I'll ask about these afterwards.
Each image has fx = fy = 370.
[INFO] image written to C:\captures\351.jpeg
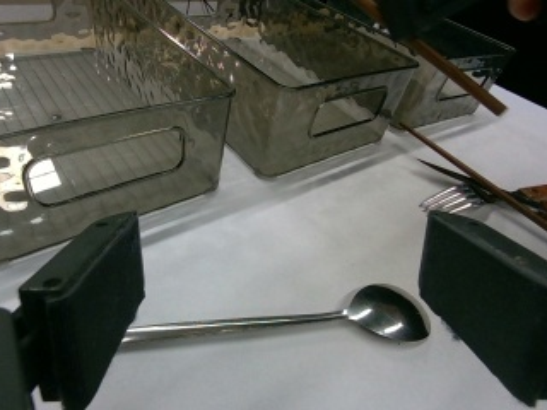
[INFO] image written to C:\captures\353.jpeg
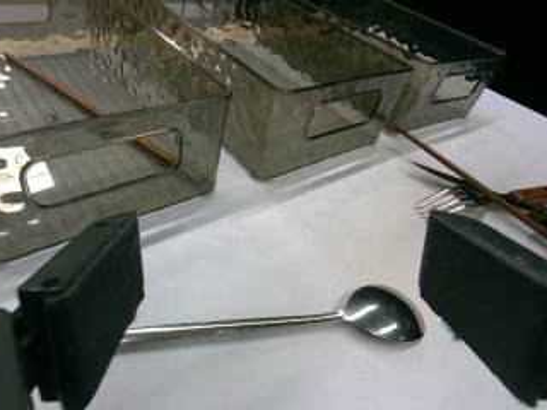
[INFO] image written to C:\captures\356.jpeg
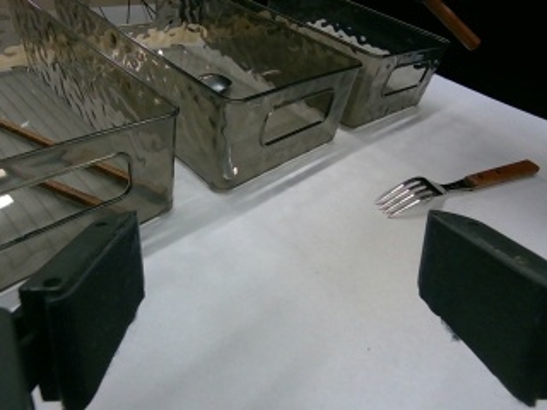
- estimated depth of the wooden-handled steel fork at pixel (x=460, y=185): 33 cm.
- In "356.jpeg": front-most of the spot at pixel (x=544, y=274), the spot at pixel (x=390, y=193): The spot at pixel (x=544, y=274).
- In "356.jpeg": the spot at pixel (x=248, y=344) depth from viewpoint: 19 cm.
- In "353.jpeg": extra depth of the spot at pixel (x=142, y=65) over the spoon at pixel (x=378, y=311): 8 cm.
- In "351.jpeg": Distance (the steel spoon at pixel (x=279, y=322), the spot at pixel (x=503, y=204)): 24 cm.
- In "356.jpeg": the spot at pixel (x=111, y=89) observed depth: 25 cm.
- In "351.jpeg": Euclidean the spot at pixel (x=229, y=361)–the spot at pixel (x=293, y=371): 3 cm.
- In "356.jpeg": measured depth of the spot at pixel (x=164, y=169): 22 cm.
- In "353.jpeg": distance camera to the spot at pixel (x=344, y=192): 30 cm.
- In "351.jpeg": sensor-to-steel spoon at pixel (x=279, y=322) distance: 19 cm.
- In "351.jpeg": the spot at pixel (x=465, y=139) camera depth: 41 cm.
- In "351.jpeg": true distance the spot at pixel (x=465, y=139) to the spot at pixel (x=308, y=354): 32 cm.
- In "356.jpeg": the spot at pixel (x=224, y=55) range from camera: 45 cm.
